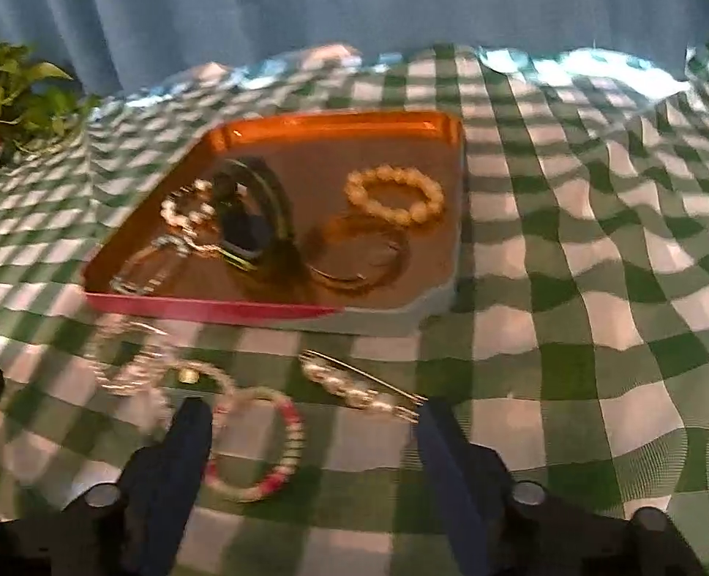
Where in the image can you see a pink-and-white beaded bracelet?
(256, 454)

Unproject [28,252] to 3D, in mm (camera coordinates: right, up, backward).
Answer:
(-311, 35, -348)

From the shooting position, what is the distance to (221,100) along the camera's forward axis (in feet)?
1.79

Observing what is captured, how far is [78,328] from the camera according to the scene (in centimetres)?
25.2

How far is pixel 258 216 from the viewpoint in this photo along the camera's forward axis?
0.924ft

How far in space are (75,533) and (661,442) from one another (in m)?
0.18

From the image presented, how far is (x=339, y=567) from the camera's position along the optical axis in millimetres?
138

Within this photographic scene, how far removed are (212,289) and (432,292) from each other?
0.444ft

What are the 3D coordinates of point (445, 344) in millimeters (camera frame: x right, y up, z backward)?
(42, -26, -204)

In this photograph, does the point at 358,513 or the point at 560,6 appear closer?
the point at 358,513

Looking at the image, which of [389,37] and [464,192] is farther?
[389,37]

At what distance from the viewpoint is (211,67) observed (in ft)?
2.12

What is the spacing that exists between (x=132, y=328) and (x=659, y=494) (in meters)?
0.28

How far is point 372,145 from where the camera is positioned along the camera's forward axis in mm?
377

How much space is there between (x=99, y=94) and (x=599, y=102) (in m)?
0.75

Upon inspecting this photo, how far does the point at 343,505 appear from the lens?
0.16m

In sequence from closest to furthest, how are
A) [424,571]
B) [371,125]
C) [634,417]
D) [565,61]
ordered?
[424,571]
[634,417]
[371,125]
[565,61]

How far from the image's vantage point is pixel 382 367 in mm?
202
